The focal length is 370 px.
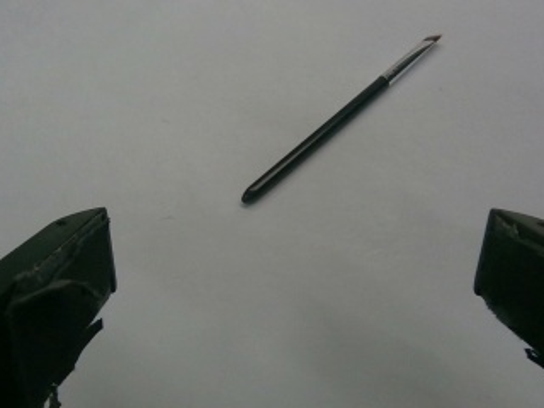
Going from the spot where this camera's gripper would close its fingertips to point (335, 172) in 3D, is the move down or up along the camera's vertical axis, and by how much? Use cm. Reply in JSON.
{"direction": "up", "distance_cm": 2.2}

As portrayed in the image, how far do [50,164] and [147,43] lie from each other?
0.344 ft

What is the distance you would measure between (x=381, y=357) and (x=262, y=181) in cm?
9.4

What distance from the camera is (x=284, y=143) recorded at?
0.197m

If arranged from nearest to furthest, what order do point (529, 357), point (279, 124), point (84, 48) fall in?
point (529, 357) → point (279, 124) → point (84, 48)

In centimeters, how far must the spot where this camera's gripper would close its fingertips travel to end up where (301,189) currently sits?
7.2

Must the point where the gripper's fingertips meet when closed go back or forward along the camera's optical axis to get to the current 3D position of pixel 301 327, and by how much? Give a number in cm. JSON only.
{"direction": "forward", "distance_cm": 3.9}

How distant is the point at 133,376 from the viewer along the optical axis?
0.149m

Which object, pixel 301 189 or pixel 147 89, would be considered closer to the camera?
pixel 301 189

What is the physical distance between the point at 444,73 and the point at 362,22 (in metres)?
0.063

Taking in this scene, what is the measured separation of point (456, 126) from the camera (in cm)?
19.0

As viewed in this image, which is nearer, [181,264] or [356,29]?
[181,264]

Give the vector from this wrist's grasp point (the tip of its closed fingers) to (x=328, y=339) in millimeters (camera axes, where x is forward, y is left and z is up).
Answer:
(36, -18, -48)

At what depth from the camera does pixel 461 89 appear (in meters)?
0.201

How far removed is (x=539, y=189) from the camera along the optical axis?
16.9cm

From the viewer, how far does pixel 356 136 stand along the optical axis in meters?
0.194

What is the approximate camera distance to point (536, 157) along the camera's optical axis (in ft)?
0.582

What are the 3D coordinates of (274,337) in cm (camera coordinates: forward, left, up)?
(15.1, -0.1, -5.4)

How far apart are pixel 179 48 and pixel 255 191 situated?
0.126 metres

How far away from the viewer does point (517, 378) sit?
136 millimetres

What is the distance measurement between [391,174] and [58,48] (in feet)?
0.796

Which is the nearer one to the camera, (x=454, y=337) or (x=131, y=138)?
(x=454, y=337)

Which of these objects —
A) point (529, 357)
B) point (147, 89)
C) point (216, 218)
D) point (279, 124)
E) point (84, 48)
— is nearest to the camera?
point (529, 357)

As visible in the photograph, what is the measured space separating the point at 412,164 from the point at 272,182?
69mm

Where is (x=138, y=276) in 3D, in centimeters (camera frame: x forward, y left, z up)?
(16.9, 6.2, -3.3)

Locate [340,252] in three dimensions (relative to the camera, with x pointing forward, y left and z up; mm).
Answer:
(165, -30, -21)

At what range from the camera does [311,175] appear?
0.185 metres
